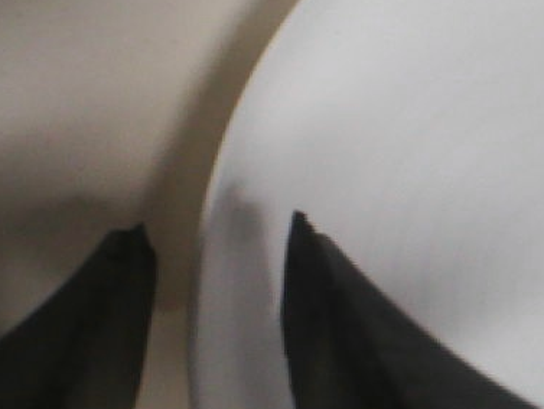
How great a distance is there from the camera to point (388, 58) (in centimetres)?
14.7

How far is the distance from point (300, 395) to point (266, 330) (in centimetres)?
2.3

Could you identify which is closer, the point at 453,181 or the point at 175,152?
the point at 175,152

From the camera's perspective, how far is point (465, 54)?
0.155 metres

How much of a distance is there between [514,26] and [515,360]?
7.3cm

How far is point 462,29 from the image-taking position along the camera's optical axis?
0.154 meters

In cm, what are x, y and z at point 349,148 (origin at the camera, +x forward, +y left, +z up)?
(14.6, -1.6, 1.2)

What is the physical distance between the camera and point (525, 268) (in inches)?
6.43

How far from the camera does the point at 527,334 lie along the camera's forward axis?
164 millimetres

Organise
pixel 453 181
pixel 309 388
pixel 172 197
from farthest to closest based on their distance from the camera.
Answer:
pixel 453 181, pixel 172 197, pixel 309 388

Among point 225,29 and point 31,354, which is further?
point 225,29

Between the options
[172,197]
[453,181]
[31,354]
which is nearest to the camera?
[31,354]

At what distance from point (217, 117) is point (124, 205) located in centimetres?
2.5

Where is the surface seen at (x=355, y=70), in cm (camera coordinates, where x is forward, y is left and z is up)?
(14.3, -1.7, 2.7)

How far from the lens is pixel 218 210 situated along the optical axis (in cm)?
12.5

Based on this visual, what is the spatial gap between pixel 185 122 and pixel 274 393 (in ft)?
0.181

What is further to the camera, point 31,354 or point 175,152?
point 175,152

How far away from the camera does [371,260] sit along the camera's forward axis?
0.149m

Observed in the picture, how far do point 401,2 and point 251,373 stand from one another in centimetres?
8.0

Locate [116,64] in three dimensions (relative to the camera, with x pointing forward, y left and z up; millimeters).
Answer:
(130, 29, 26)

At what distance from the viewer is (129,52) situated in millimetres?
131

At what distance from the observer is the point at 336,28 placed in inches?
5.29

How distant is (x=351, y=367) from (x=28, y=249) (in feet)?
0.211
